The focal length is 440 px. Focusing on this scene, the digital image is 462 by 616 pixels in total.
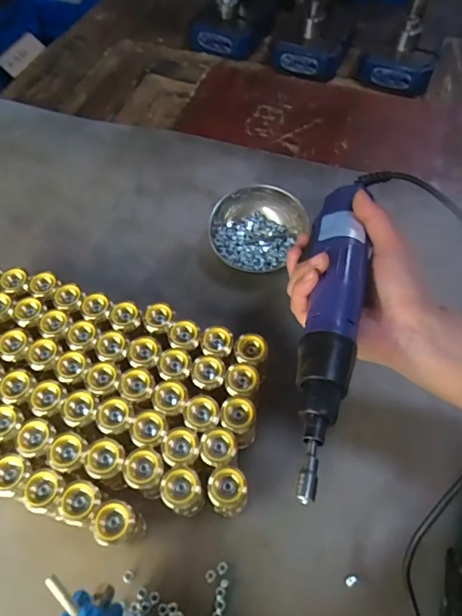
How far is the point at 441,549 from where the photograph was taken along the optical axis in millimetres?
378

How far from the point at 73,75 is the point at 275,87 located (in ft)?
1.174

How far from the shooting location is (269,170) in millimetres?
621

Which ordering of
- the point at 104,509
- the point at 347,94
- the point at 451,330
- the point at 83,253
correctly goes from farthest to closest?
the point at 347,94, the point at 83,253, the point at 104,509, the point at 451,330

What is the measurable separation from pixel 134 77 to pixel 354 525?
0.805 m

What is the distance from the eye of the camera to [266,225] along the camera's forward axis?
0.539 meters

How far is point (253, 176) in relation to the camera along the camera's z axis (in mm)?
613

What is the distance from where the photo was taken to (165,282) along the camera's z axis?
526 mm

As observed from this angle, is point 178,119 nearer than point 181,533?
No

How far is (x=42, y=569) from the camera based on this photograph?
37.0cm

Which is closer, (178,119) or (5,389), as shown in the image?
(5,389)

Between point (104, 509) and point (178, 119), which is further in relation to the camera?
point (178, 119)

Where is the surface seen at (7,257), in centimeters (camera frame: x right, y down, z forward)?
(-28.0, -6.3, 55.2)

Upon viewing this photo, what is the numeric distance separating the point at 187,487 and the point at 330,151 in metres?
0.533

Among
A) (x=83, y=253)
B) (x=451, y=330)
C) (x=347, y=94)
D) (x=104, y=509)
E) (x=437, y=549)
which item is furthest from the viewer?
(x=347, y=94)

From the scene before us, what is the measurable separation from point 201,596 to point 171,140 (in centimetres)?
56.4

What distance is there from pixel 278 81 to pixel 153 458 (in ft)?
2.063

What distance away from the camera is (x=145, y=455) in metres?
0.365

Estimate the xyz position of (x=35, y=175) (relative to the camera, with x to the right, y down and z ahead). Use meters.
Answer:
(-0.271, -0.184, 0.609)

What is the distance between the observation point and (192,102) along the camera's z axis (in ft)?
2.370

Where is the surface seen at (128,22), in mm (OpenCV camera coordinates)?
(-202, -561, 864)

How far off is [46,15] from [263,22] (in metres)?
1.045

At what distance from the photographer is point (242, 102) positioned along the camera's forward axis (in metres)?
0.738
